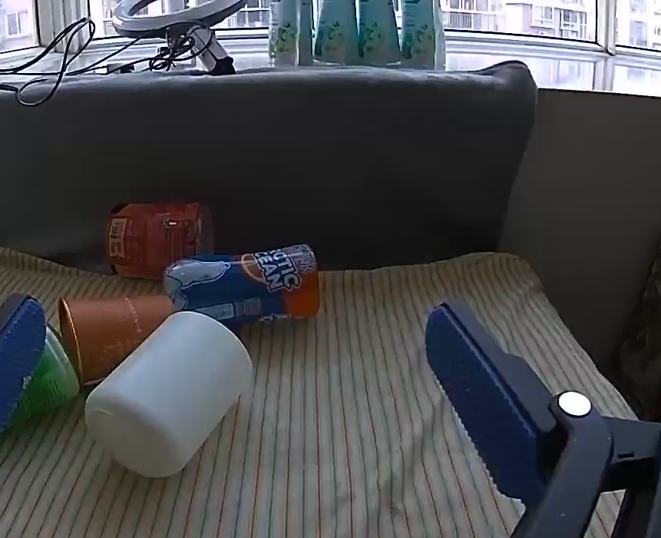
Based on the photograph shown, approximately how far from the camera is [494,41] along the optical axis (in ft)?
3.75

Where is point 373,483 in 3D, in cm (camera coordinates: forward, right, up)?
(27.5, 3.2, -13.4)

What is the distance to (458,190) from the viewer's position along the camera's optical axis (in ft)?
1.70

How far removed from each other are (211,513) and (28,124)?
1.435ft

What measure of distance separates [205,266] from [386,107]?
24.7cm

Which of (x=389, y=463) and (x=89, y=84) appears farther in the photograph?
(x=89, y=84)

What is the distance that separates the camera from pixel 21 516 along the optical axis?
0.22m

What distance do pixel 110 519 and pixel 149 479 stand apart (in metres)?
0.04

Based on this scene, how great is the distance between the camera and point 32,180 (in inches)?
17.89

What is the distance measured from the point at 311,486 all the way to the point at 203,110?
1.195 ft

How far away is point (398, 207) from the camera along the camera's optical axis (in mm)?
521

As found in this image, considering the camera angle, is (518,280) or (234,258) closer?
(234,258)

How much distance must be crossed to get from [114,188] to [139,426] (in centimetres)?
31.9

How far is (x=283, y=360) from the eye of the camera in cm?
37.8

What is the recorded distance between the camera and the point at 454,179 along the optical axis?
51.1 centimetres

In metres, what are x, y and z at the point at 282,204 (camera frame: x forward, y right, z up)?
(0.503, -0.051, 0.069)

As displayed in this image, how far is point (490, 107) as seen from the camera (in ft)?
1.54

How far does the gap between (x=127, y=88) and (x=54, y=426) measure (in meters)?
0.34

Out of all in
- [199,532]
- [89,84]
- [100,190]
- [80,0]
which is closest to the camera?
[199,532]

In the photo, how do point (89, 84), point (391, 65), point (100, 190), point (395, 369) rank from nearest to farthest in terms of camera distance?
point (395, 369) < point (89, 84) < point (100, 190) < point (391, 65)

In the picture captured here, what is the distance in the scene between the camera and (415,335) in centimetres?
40.0

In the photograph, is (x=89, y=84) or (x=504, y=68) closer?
(x=89, y=84)

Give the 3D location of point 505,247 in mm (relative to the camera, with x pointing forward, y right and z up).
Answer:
(570, 221, 19)
